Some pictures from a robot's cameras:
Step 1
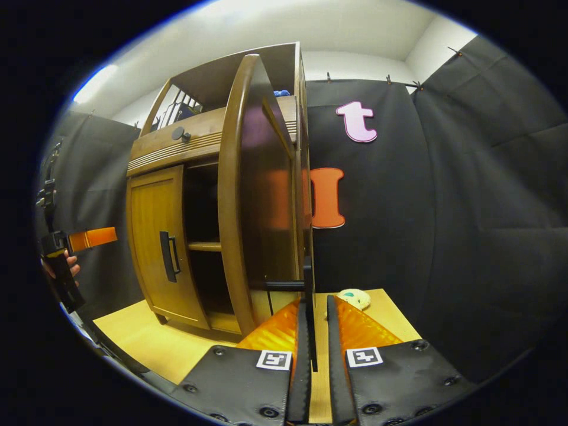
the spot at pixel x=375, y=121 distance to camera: 84cm.
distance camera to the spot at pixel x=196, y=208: 50cm.
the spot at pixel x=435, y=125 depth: 69cm.
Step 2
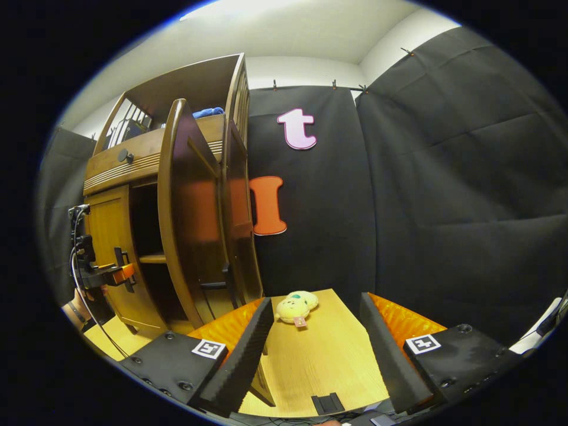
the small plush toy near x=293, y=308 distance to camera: 65cm.
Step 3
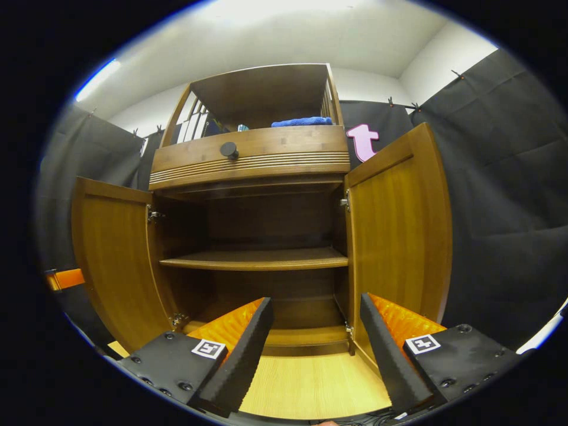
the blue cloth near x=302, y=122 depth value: 48cm.
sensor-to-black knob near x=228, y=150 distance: 39cm.
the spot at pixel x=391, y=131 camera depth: 96cm.
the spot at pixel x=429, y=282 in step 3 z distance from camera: 15cm.
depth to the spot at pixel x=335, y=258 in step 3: 48cm.
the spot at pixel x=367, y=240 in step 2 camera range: 95cm.
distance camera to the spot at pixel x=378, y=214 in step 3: 29cm.
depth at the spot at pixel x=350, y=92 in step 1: 87cm.
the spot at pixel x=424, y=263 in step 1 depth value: 75cm.
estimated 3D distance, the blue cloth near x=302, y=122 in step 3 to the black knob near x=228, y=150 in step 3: 23cm.
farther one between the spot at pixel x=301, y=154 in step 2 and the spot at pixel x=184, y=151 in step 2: The spot at pixel x=301, y=154 in step 2.
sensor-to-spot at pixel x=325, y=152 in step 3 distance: 43cm.
